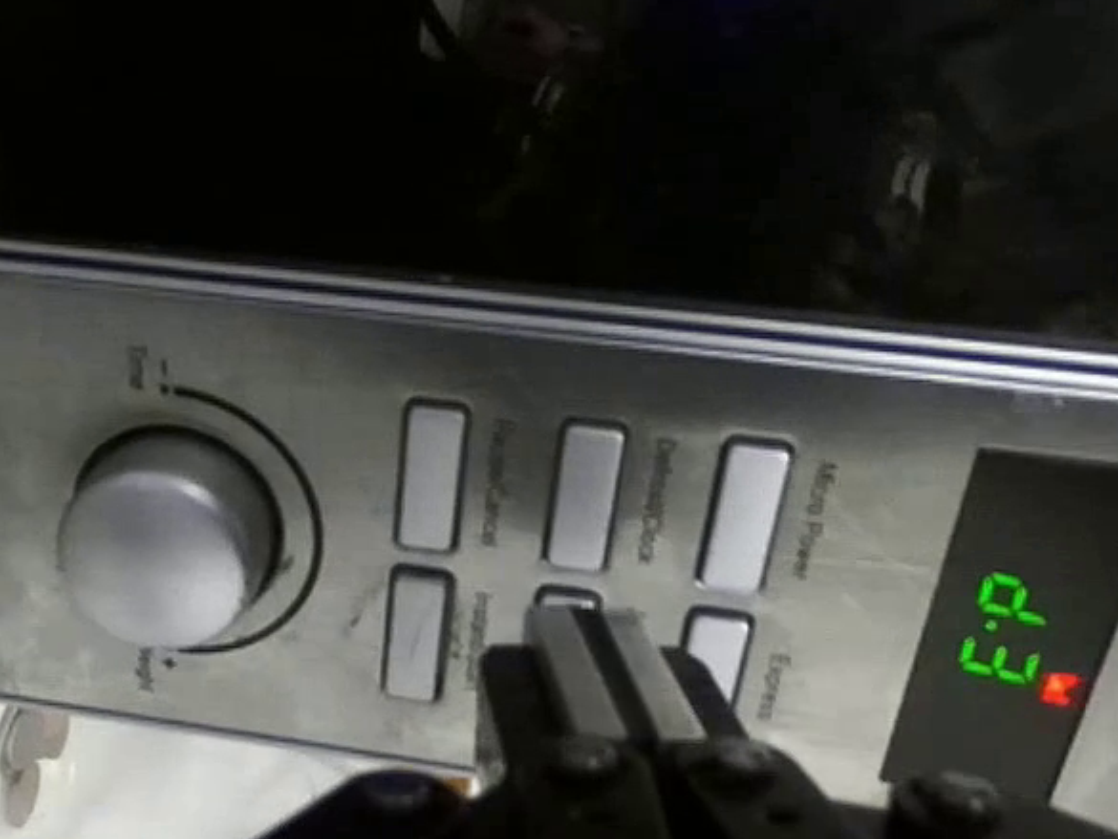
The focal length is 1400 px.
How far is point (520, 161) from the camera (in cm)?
18.1
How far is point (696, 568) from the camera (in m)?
0.199
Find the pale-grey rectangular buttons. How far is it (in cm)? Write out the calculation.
Location: (583, 497)
Edges: (574, 571), (595, 423)
Apparent size = sqrt((595 - 574)^2 + (571 - 423)^2) = 149 px
Real size ≈ 2.2 cm
Depth = focal length * real size / apparent size = 1400 * 2.2 / 149 = 20.7 cm
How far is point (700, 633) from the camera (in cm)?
20.2
